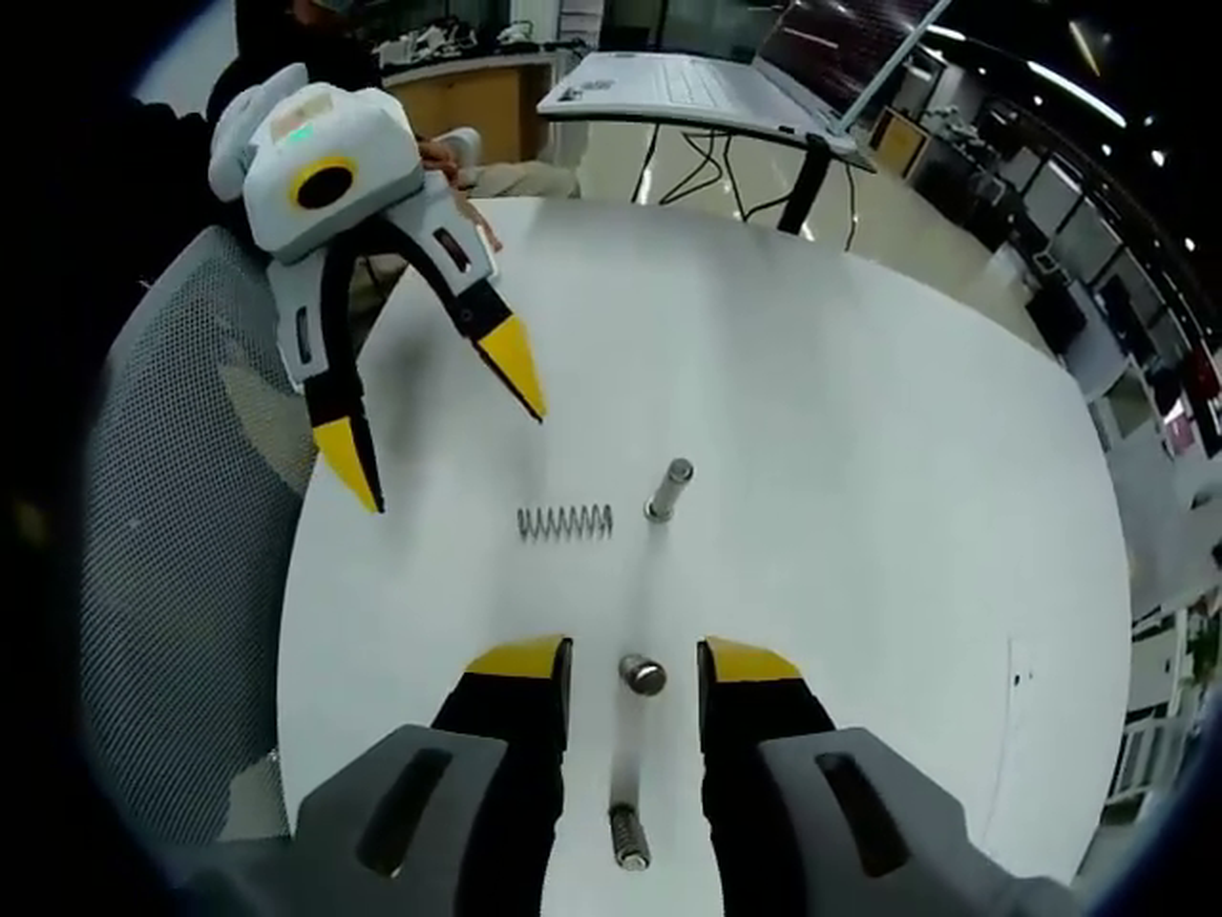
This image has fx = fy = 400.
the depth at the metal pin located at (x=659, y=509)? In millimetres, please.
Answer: 218 millimetres.
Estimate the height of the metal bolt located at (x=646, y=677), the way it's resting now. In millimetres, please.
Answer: 57 millimetres.
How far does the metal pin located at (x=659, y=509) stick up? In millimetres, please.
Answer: 59 millimetres.
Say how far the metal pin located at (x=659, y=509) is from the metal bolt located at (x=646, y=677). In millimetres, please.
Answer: 96 millimetres.
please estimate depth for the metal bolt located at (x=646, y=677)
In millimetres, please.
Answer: 144 millimetres.
